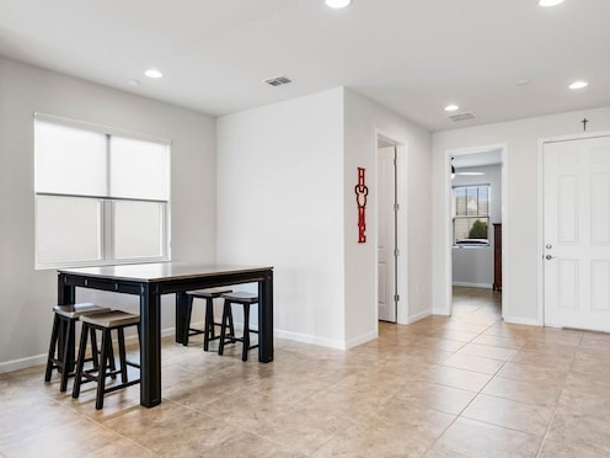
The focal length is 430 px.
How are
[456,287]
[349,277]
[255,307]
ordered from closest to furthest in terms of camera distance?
[349,277] < [255,307] < [456,287]

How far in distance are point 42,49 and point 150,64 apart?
834 millimetres

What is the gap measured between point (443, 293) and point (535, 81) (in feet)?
10.3

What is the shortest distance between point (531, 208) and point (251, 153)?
144 inches

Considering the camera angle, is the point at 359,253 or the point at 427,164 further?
the point at 427,164

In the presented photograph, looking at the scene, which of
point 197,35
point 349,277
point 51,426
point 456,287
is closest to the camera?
point 51,426

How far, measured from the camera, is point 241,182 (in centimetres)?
534

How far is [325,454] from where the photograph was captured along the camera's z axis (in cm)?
227

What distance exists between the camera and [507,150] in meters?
5.72

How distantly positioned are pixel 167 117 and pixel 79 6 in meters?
2.21

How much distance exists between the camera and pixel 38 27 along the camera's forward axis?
3176 millimetres

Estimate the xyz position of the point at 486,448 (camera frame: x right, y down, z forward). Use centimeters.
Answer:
(98, 119, 233)

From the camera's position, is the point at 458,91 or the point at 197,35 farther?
the point at 458,91

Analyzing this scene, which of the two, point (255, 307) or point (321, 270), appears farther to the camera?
point (255, 307)

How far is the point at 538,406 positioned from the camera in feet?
9.48

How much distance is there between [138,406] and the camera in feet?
9.60

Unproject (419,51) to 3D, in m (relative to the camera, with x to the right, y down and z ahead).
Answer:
(0.94, -1.46, 3.53)

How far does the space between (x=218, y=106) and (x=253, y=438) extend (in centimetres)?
383

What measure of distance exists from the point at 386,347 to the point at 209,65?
3220 millimetres

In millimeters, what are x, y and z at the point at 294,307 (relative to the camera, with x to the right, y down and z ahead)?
(-114, 867, 4788)

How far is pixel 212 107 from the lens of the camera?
5.18 metres

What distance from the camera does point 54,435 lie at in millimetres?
2514

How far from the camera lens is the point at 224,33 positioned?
3275mm
